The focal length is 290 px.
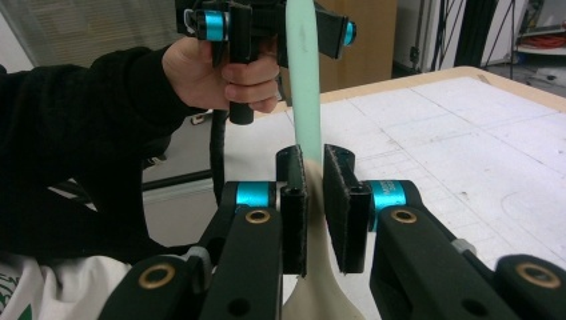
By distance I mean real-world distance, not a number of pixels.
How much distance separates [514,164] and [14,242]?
1.796 feet

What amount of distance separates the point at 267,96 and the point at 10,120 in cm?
26.2

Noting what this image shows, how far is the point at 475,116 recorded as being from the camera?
45.0 cm

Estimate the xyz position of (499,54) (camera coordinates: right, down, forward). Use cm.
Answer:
(159.7, -77.8, 211.9)

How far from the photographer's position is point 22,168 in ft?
1.015

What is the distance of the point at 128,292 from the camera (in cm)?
5.0

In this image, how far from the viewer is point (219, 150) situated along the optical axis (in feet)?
1.459

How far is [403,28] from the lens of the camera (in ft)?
6.777

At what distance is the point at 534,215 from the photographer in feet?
0.917

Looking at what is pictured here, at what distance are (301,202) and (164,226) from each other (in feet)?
4.074

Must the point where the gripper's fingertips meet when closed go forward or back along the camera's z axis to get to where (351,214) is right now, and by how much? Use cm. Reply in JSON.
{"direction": "back", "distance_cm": 3.8}

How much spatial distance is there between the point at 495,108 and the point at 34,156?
636mm

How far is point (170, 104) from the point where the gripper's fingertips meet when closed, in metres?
0.241

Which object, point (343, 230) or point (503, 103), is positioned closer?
point (343, 230)

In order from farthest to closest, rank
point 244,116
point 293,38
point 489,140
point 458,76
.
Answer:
1. point 458,76
2. point 489,140
3. point 244,116
4. point 293,38

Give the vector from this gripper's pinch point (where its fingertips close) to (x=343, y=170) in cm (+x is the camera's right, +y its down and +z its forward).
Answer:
(0.9, -0.3, -2.7)

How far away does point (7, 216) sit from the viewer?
28.1 centimetres

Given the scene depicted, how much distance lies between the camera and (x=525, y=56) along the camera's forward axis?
2334 millimetres

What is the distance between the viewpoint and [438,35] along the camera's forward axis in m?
1.172

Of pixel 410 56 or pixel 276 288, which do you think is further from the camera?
pixel 410 56

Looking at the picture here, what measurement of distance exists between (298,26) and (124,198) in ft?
1.482

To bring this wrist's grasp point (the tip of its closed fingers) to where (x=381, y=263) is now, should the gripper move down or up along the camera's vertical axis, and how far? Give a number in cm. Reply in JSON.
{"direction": "down", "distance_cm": 1.9}

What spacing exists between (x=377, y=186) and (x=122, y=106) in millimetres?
300

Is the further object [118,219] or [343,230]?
[118,219]

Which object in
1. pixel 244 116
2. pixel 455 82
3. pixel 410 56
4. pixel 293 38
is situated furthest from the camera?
pixel 410 56

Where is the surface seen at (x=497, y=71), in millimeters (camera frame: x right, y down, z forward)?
(1603, -661, 2154)

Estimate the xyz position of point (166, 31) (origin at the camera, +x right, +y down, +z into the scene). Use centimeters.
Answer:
(-83.0, -91.1, 204.8)
